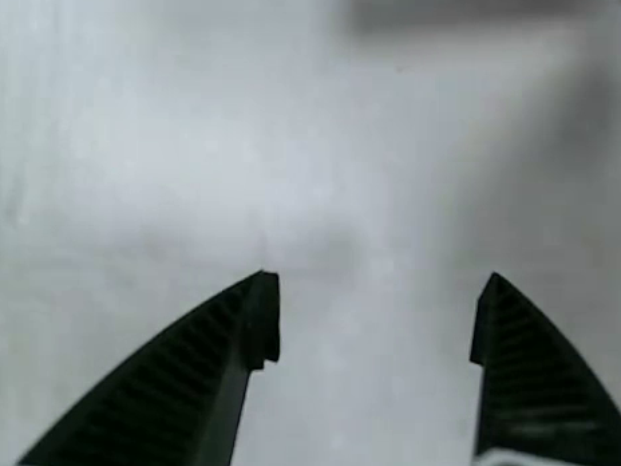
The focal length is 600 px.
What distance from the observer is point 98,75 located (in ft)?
0.60

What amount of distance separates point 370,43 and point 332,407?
10.6 cm

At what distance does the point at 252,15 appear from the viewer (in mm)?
183

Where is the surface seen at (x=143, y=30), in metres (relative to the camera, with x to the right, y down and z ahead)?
(-0.052, -0.063, 0.185)

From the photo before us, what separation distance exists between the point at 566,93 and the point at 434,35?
4.2 centimetres

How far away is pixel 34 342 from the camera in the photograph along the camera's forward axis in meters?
0.17

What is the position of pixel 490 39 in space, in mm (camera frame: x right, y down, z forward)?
(54, -58, 178)

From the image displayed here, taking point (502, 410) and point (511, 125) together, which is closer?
point (502, 410)

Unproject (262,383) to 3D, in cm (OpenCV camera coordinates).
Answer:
(-1.3, 4.1, 16.6)

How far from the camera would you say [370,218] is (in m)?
0.17

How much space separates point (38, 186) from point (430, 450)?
133 millimetres

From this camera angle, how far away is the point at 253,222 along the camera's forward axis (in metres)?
0.17

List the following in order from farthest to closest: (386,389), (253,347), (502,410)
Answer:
1. (386,389)
2. (253,347)
3. (502,410)

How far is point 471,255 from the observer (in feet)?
0.55

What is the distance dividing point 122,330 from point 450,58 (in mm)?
123

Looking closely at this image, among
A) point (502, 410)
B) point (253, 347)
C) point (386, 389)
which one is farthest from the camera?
point (386, 389)

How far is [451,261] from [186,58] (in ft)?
0.33

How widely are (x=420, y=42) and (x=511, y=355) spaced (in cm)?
10.7

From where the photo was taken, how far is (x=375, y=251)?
17.0 centimetres

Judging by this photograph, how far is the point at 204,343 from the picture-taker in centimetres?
11.0

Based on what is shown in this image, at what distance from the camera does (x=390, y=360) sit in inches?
6.52

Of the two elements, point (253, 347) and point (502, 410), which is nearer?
point (502, 410)
